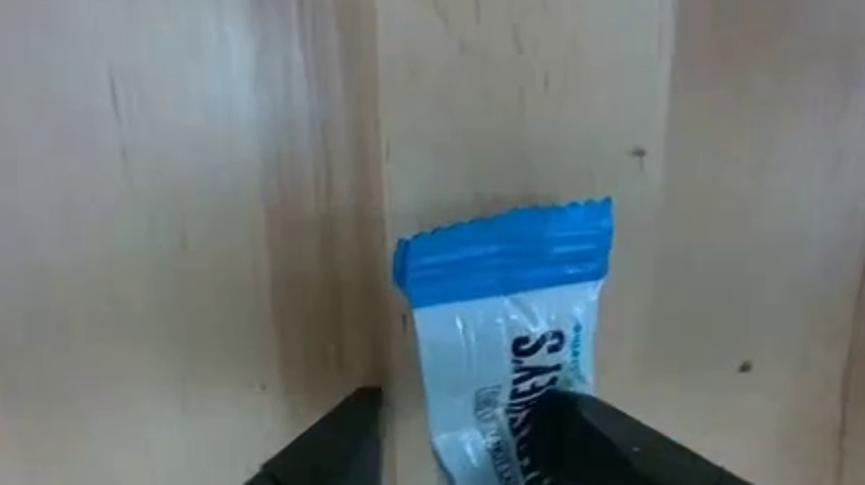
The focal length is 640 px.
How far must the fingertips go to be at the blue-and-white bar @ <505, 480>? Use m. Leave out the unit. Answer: 0.012
